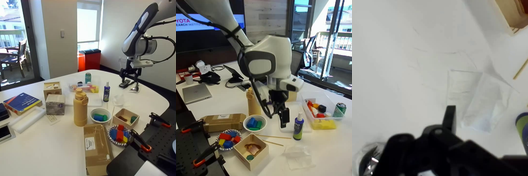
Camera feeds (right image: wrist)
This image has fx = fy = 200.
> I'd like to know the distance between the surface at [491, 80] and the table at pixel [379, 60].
around 23.9 centimeters
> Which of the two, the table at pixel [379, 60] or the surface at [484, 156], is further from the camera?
the table at pixel [379, 60]
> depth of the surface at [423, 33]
around 39.7 centimeters
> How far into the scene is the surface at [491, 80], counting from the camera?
around 41.1 centimeters
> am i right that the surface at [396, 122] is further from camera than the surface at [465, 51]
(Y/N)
Y
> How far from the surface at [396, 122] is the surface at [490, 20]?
around 31.3 centimeters
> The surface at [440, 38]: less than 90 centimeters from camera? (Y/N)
Y
